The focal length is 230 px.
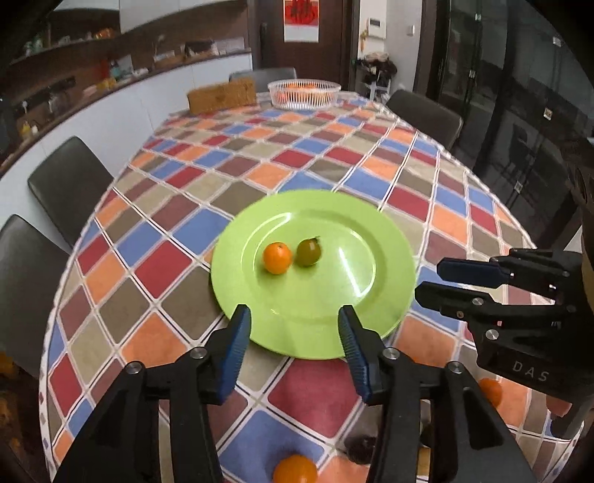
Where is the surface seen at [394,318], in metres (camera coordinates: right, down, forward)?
(0.091, 0.060, 0.189)

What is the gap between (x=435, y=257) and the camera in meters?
0.256

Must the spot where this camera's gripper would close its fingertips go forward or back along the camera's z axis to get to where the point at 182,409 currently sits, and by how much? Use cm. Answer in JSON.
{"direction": "back", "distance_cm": 8.0}

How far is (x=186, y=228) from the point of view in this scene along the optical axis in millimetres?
293

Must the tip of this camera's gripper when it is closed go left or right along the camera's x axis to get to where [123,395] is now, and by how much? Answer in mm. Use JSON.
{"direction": "left", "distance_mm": 60}

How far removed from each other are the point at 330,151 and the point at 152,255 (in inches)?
14.77

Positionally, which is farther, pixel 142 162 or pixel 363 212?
pixel 142 162

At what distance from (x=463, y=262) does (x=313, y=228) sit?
0.181 metres

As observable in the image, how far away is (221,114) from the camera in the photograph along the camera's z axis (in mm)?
647

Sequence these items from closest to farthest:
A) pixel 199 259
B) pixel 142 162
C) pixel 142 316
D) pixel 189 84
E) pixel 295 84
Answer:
1. pixel 142 316
2. pixel 199 259
3. pixel 142 162
4. pixel 295 84
5. pixel 189 84

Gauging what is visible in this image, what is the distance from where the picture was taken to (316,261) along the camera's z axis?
0.235m

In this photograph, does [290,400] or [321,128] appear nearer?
[290,400]

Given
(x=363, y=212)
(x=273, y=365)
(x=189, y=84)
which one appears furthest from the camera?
(x=189, y=84)

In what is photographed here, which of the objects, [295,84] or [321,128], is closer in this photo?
[321,128]

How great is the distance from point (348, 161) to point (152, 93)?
179.4 centimetres

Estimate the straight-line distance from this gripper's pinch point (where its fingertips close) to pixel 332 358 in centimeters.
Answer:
7.0

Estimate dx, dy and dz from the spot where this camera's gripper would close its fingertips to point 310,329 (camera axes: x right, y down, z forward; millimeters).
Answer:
(14, 32, 61)

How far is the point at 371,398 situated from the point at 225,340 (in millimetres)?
64

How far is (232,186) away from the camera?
0.352m

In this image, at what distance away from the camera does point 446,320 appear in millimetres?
201

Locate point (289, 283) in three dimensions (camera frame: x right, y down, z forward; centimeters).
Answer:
(-0.5, 3.1, 23.2)

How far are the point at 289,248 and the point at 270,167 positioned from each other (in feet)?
0.655

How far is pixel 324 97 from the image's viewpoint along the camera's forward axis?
64.4 centimetres

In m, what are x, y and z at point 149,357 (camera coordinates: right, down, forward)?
(-0.146, 0.106, 0.179)

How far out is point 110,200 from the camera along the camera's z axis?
0.358 meters

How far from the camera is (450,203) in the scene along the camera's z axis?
333 mm

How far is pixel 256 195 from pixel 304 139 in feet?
0.766
